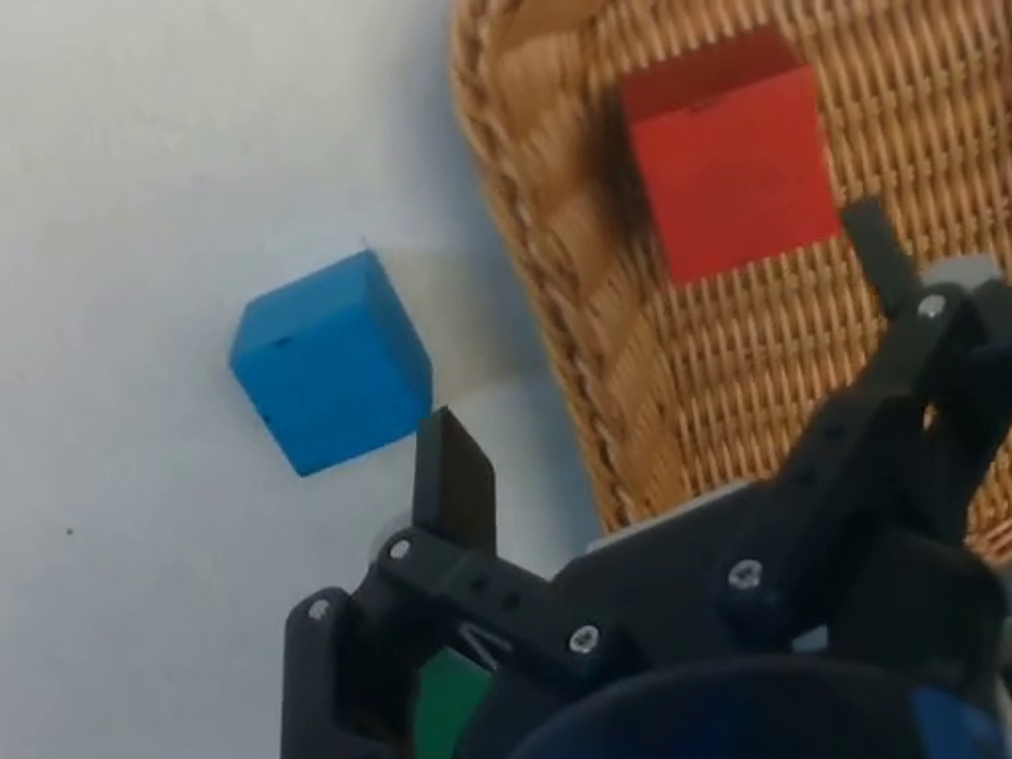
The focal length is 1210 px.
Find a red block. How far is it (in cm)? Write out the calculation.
Location: (728, 152)
Endpoints: (701, 49), (767, 258)
Size in pixels = √((767 - 701)² + (258 - 49)²) = 219 px
True size ≈ 6.5 cm
Depth = focal length × true size / size in pixels = 1210 × 6.5 / 219 = 35.9 cm
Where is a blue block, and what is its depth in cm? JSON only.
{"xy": [329, 361], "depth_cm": 38.7}
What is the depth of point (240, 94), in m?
0.390
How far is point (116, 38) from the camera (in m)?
0.381
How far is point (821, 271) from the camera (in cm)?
41.0
